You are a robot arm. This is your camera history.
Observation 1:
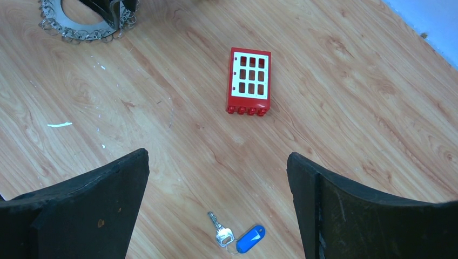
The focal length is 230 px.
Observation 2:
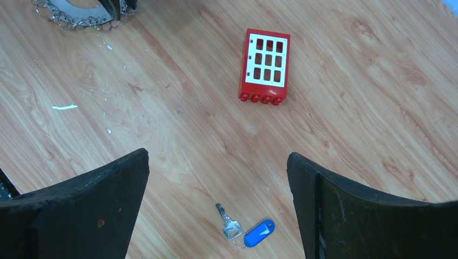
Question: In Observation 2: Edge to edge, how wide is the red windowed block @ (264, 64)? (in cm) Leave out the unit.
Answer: 6.3

